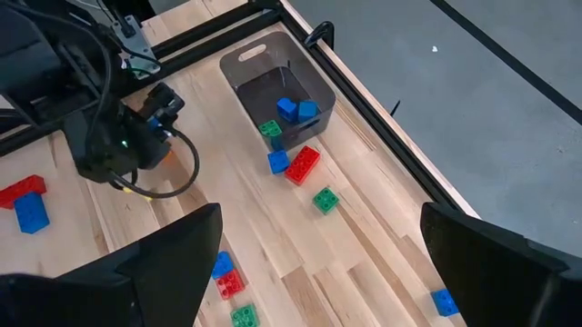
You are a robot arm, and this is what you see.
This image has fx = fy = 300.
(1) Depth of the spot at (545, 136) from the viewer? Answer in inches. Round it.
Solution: Roughly 57 in from the viewpoint.
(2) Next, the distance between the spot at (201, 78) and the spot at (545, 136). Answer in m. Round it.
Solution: Looks like 1.66 m.
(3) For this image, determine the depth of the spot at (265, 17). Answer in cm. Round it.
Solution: The camera is 65 cm from the spot at (265, 17).
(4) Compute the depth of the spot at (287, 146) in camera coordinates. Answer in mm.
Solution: I'd say 523 mm.
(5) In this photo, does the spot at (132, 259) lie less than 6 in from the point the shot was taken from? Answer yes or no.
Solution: yes
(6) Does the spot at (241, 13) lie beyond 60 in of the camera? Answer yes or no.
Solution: no
